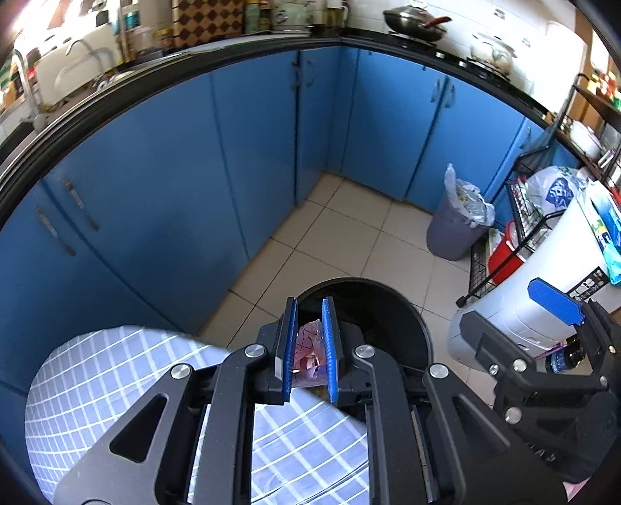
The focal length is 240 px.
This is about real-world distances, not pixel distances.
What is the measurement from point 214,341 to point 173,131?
691 mm

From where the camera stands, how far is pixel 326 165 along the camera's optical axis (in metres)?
1.28

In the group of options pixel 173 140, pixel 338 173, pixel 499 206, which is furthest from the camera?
pixel 338 173

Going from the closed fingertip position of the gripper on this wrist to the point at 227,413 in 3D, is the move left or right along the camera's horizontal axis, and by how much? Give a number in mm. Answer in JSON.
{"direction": "left", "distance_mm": 21}

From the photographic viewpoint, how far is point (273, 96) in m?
0.58

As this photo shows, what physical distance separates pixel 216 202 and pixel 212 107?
0.25 m

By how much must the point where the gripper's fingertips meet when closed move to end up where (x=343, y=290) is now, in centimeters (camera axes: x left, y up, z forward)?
(-5.0, -2.5, 22.1)

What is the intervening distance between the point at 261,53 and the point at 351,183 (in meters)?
0.94

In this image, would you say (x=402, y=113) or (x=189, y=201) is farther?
(x=402, y=113)

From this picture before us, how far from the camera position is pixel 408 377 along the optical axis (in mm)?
69

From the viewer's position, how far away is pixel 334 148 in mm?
1172

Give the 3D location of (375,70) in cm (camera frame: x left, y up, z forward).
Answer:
(-27.1, 74.6, 76.0)

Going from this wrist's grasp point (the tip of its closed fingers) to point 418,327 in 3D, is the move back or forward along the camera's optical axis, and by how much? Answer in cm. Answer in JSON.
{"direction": "forward", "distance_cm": 17.9}

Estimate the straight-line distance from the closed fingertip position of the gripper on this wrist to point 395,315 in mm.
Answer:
269

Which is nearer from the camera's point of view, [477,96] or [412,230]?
[477,96]

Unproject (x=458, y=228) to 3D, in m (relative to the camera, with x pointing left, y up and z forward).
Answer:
(-0.620, 0.089, 0.861)

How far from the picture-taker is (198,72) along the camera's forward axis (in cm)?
33.2

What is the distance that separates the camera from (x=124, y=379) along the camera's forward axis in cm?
16.8

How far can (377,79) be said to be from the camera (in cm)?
78.9

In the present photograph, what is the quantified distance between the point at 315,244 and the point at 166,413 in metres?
1.00

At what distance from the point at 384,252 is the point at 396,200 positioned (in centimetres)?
38.4

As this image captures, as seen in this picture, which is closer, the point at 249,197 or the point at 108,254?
the point at 108,254

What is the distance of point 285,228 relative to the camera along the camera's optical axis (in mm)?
1082

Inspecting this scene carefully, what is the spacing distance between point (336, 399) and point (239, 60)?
23.79 inches

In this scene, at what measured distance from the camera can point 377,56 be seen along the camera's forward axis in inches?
27.80

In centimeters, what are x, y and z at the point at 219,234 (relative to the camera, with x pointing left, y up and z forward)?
(26.3, 4.7, 66.1)

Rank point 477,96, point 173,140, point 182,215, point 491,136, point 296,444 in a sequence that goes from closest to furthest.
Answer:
point 296,444
point 173,140
point 182,215
point 477,96
point 491,136
